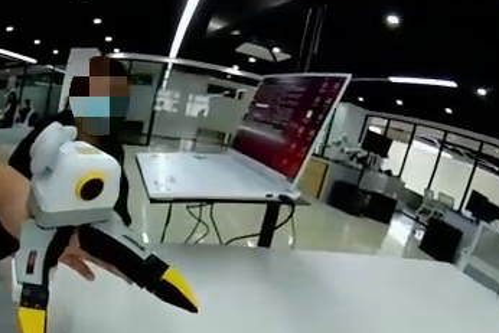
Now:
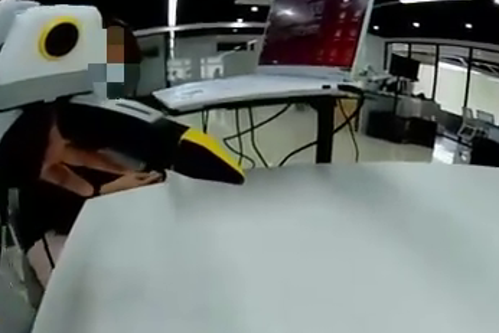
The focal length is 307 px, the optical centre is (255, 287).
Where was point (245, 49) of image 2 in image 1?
[233, 97]
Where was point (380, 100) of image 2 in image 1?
[346, 171]
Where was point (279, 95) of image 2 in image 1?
[233, 198]
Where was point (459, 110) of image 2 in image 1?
[421, 190]
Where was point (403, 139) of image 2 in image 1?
[361, 212]
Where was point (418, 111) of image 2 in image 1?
[382, 187]
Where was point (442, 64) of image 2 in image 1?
[415, 143]
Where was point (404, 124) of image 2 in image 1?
[365, 198]
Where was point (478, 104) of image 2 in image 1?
[441, 186]
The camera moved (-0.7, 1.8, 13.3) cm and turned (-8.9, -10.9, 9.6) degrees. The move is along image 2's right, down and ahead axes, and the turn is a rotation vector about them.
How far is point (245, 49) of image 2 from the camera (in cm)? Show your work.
Match in image 1: (233, 97)
Lens distortion: too large to triangulate
Depth by eye ≈ 428.3 cm
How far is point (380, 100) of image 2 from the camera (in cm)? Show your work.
Match in image 1: (346, 171)
Lens distortion: too large to triangulate
Depth by eye ≈ 389.9 cm
